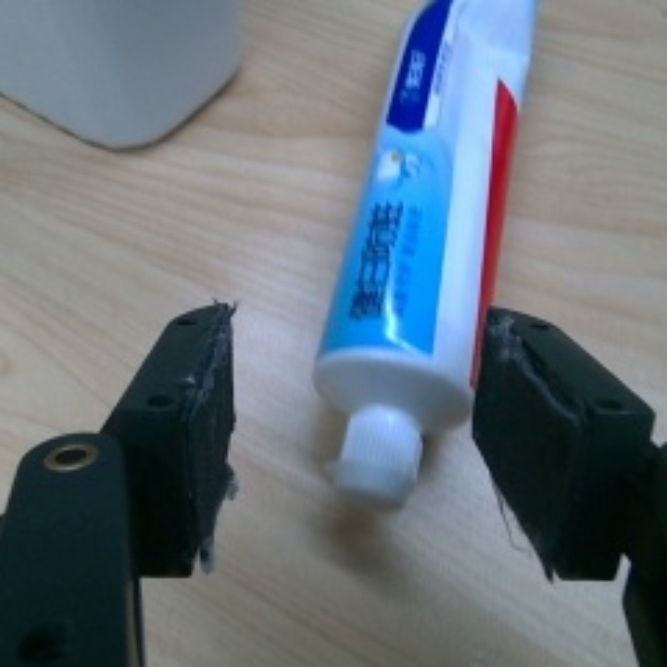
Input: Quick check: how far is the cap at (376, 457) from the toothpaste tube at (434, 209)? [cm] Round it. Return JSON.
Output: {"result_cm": 6}
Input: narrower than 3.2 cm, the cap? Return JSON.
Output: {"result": true}
